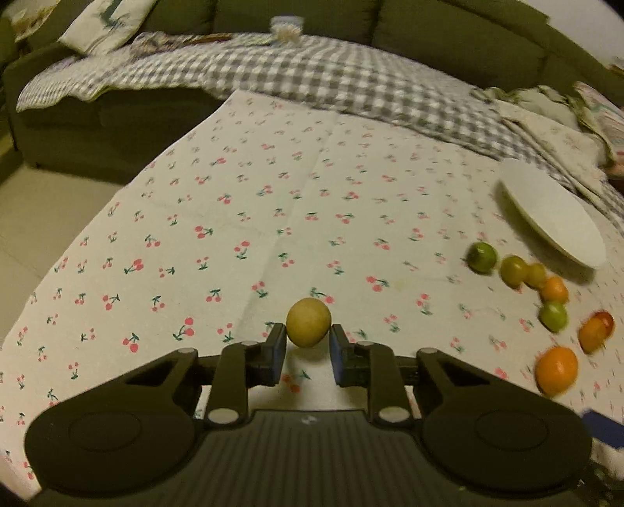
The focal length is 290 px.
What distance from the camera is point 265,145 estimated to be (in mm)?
344

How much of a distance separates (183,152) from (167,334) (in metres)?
0.24

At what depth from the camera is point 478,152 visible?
1.335ft

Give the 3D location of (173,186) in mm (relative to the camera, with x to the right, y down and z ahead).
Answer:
(-142, -80, 277)

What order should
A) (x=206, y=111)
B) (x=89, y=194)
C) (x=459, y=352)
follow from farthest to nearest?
(x=89, y=194) > (x=206, y=111) > (x=459, y=352)

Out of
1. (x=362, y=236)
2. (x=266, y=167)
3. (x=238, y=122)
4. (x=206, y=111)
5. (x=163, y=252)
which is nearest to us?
(x=163, y=252)

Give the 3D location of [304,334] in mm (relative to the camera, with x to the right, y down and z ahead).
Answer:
(-2, 38, 147)

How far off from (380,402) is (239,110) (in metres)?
0.45

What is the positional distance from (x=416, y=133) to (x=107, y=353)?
1.609 ft

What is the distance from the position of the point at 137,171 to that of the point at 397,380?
0.78 meters

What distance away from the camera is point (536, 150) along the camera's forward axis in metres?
0.40

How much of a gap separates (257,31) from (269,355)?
1.08m

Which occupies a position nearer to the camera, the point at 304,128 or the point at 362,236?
the point at 362,236

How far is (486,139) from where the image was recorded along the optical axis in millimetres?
401

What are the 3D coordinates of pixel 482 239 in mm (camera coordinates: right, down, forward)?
(191, -25, 277)

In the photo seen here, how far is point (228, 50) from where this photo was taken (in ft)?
1.47

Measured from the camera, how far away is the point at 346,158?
0.34 metres

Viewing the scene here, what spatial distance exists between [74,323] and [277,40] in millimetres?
658

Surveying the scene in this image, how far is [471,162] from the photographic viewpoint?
0.38 metres

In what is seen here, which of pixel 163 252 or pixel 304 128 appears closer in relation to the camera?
pixel 163 252

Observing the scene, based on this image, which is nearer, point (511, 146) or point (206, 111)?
point (511, 146)

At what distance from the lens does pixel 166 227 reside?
0.791ft

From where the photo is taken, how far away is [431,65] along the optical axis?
0.71 m
